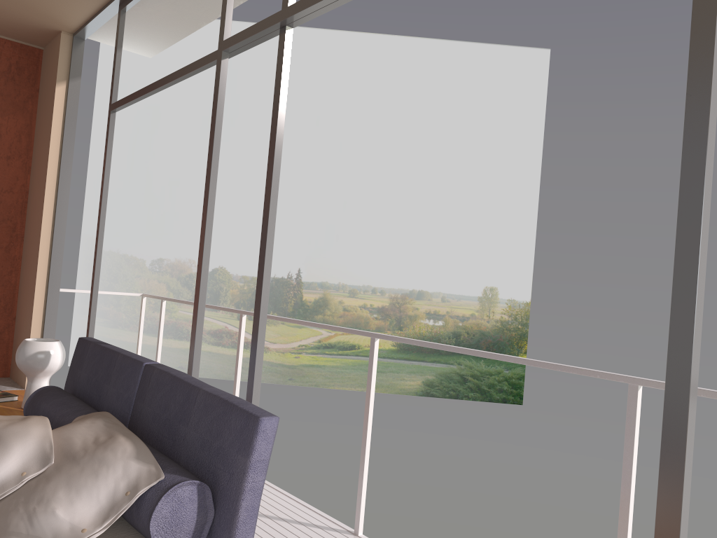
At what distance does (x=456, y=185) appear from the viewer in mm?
22017

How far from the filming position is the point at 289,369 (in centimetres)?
2179

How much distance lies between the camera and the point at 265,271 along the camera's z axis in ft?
8.46

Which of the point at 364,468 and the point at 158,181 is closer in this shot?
the point at 364,468

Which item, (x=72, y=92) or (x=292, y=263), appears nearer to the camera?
(x=72, y=92)

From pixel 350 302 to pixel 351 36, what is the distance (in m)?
9.48

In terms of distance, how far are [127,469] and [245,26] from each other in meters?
22.6

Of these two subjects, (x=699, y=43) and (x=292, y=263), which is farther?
(x=292, y=263)

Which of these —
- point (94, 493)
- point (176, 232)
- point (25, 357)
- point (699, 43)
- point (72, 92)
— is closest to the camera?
point (699, 43)

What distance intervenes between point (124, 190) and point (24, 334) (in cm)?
1803

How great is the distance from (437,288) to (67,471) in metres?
20.5

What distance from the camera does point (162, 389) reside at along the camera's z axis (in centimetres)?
214

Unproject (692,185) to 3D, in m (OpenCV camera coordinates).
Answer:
(0.68, -0.17, 1.26)

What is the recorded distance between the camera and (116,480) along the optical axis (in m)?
1.70

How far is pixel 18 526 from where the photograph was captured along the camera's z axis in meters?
1.60

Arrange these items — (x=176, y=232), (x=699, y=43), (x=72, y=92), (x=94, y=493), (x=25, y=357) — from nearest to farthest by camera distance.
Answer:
(x=699, y=43), (x=94, y=493), (x=25, y=357), (x=72, y=92), (x=176, y=232)

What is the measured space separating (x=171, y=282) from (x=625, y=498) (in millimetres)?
21122

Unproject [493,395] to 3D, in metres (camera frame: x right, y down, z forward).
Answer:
(4.76, 4.44, 21.82)

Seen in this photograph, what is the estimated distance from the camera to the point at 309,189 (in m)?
22.0

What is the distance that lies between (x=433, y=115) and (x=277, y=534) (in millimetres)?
20457

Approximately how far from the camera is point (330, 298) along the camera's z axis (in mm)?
21875

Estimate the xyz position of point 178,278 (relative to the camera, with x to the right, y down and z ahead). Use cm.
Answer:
(-632, 33, 2185)

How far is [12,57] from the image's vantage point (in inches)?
209
